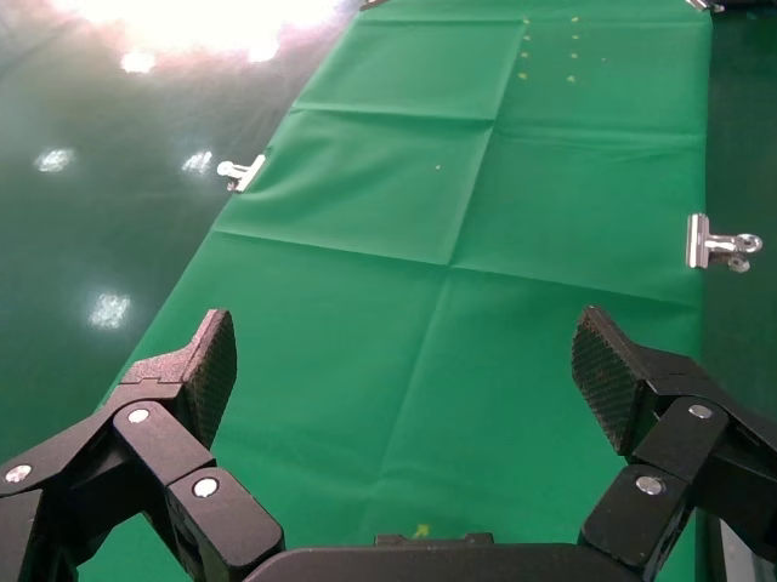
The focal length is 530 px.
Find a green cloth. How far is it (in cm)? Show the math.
Position in the image: (469, 200)
Opposite edges: (183, 274), (697, 274)
Apparent size = 697 − 183 = 514 px
True size ≈ 58.9 cm
Distance = focal length × true size ÷ apparent size = 530 × 58.9 ÷ 514 = 60.7 cm
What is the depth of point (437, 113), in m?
0.78
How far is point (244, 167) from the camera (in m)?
0.75
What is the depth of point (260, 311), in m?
0.61
